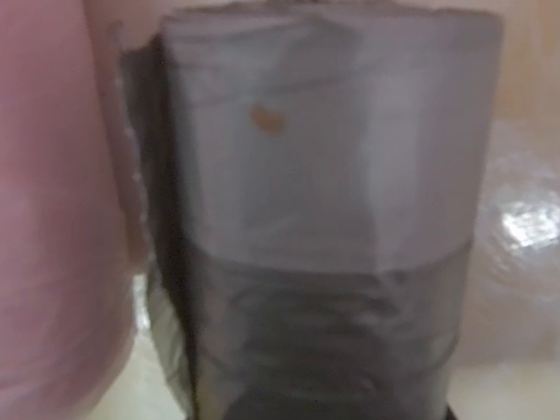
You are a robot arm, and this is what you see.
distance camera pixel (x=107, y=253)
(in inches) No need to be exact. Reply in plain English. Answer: Its depth is about 3 in.
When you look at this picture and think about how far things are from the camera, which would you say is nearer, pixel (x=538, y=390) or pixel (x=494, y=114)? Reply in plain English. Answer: Pretty sure it's pixel (x=494, y=114).
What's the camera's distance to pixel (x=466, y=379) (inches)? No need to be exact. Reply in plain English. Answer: 4 in.
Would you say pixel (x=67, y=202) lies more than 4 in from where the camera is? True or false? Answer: false
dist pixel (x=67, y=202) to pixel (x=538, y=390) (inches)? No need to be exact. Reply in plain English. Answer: That's roughly 4 in.
